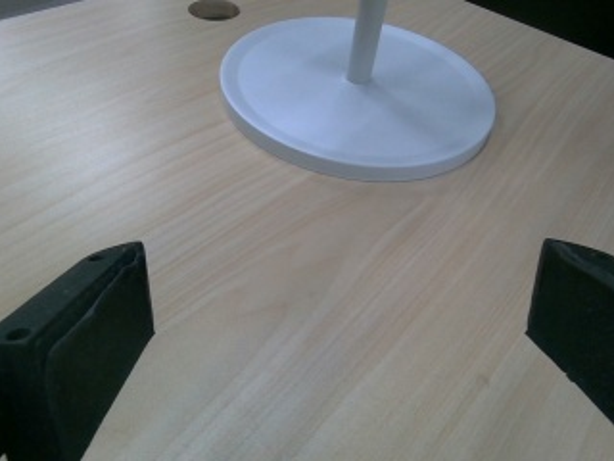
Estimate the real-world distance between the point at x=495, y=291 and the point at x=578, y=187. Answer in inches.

4.7

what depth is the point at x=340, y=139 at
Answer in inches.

10.6

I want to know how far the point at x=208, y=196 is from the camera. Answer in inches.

9.4

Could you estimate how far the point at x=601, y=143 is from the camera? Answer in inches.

12.3

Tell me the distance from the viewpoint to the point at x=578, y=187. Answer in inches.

10.9

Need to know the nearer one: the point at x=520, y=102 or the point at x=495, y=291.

point at x=495, y=291

